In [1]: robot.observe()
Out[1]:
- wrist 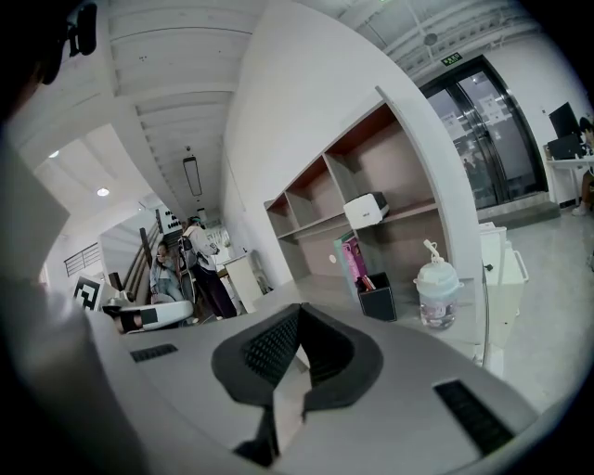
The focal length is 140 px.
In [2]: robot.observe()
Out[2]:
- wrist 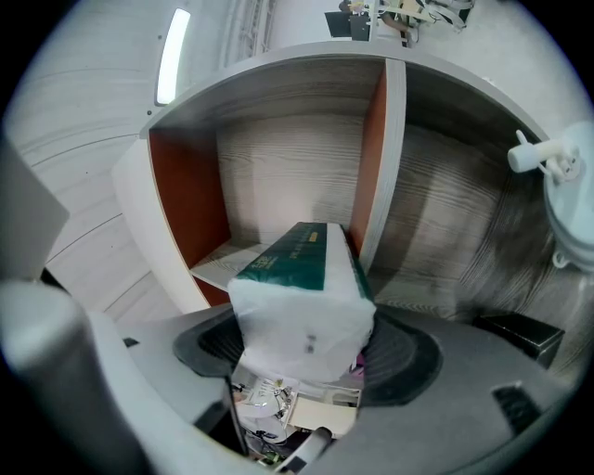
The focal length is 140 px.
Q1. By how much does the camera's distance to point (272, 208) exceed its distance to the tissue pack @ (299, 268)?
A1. Something like 18.6 cm.

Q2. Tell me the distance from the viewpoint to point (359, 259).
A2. It's about 10.4 cm away.

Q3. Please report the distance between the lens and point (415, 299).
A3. Maybe 18.0 cm.

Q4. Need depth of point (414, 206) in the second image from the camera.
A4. The depth is 17.9 cm.

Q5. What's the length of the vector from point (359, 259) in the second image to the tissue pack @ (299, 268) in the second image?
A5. About 5.7 cm apart.

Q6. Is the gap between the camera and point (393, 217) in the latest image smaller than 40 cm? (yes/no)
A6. yes

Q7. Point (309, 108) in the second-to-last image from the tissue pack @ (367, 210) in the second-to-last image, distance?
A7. Close to 59.1 cm.

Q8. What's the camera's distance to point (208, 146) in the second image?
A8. It's about 20.7 cm away.

